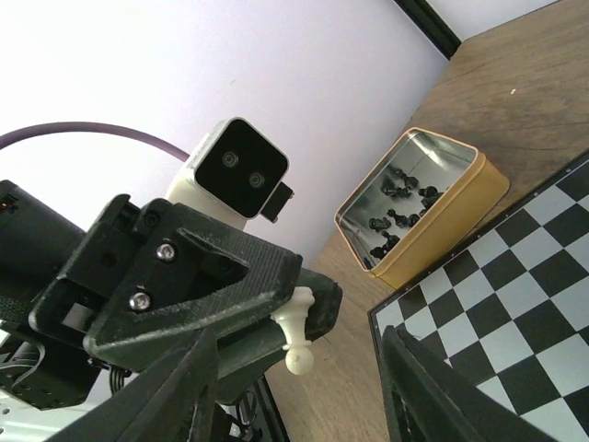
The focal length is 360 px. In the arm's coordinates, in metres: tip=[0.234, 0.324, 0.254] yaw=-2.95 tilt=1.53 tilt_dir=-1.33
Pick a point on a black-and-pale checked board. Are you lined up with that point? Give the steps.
Black-and-pale checked board: pixel (500, 308)
Where the gripper would land if lowered straight down: below the picture
Gap right in the picture: about 0.012 m
Gap up in the picture: about 0.163 m
Picture right, in the arm's axes = (cos(yaw), sin(yaw)) = (cos(-2.95), sin(-2.95)) = (-0.982, -0.190)
Picture up, in the arm's axes = (-sin(yaw), cos(yaw)) = (0.190, -0.982)
Move = gap right * picture right + gap up * picture up = 0.012 * (-0.982, -0.190) + 0.163 * (0.190, -0.982) = (0.019, -0.162) m
Goal = tip + move = (0.234, 0.324) + (0.019, -0.162) = (0.253, 0.162) m
Length of the move = sqrt(0.019^2 + (-0.162)^2) = 0.163 m
Lined up (within 0.02 m)? 0.163 >= 0.02, so no
